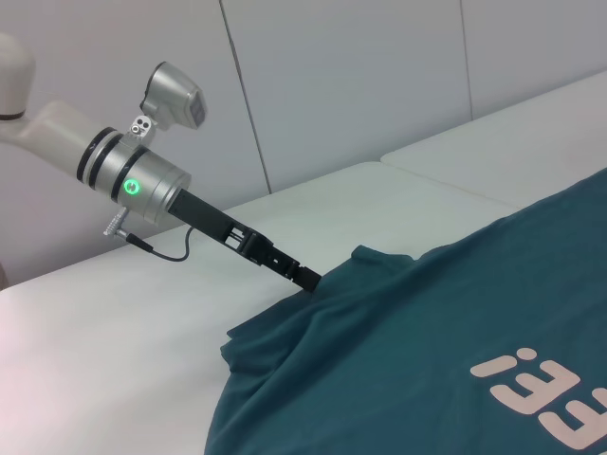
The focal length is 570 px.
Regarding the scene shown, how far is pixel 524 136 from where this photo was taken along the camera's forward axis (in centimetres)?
87.4

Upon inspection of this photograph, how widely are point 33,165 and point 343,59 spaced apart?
0.48 metres

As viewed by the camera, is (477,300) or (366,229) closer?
(477,300)

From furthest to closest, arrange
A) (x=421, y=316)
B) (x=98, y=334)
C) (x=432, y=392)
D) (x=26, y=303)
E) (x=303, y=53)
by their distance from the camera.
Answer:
(x=303, y=53) > (x=26, y=303) > (x=98, y=334) > (x=421, y=316) > (x=432, y=392)

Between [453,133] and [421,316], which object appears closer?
[421,316]

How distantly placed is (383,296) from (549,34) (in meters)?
0.73

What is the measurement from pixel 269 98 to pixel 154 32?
0.19 meters

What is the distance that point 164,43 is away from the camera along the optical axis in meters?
0.79

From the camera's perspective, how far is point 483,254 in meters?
0.57

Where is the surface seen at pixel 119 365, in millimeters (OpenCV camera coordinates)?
(-180, 129, 550)

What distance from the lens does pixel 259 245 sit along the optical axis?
50.6cm

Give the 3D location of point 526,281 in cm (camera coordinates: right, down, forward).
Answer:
(19.2, 4.6, 51.1)

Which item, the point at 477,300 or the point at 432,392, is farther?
the point at 477,300

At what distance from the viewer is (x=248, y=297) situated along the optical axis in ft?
2.02

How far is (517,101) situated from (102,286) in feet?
2.54

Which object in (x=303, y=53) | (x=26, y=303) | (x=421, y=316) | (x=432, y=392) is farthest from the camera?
(x=303, y=53)

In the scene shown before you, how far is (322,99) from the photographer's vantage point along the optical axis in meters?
0.91

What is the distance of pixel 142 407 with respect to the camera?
482 millimetres

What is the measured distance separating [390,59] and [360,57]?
53 mm

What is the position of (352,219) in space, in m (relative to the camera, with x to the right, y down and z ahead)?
(0.056, -0.013, 0.743)

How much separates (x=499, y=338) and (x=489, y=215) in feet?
0.80

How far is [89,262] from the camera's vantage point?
816 mm

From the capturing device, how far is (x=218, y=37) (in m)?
0.82
